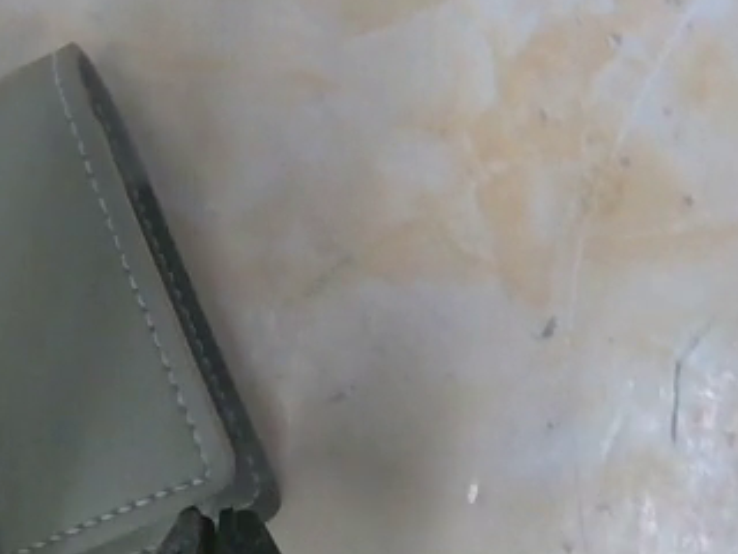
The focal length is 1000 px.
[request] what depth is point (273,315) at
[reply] 16.1cm.
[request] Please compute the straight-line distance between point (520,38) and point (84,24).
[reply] 7.0cm.
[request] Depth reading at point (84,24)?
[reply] 16.6cm.
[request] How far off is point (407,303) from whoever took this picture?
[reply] 16.0cm.
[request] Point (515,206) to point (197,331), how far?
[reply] 5.3cm.
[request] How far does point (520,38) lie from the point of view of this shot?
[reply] 16.1cm.
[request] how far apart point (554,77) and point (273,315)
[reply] 5.6cm.
